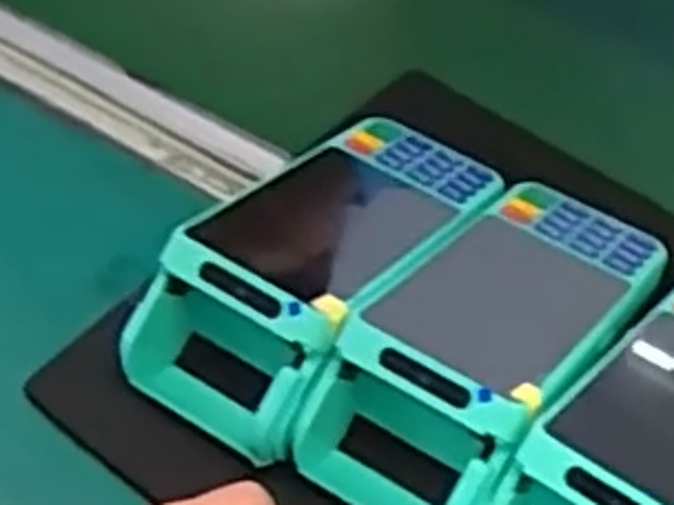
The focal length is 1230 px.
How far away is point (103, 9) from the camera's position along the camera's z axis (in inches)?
39.47

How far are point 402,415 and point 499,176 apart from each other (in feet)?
0.418

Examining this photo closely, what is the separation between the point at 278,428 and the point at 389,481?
4.6 cm

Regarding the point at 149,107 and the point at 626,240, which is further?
the point at 149,107

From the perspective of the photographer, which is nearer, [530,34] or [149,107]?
[149,107]

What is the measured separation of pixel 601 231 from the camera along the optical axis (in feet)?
1.691

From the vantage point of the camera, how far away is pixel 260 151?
1.883 ft

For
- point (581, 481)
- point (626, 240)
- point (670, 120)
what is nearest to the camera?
point (581, 481)

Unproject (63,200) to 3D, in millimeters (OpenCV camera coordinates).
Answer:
(-126, -24, 582)

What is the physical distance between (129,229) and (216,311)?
0.082 meters

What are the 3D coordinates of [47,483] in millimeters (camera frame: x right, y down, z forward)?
(-115, 92, 494)

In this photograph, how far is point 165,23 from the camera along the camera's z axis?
3.176 feet

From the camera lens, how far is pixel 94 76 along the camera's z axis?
2.021 feet

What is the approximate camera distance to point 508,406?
412 millimetres

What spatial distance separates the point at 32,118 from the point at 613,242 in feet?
0.948

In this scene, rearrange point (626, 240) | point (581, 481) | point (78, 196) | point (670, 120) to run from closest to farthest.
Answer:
point (581, 481) → point (626, 240) → point (78, 196) → point (670, 120)

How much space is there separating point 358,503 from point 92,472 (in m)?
0.112

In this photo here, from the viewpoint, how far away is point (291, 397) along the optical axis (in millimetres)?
451

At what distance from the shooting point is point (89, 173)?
0.580m

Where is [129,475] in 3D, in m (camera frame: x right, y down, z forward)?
(-0.080, 0.086, 0.477)

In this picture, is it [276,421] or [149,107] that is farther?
[149,107]

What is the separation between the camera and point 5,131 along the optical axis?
61.3 centimetres

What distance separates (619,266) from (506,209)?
0.053 metres
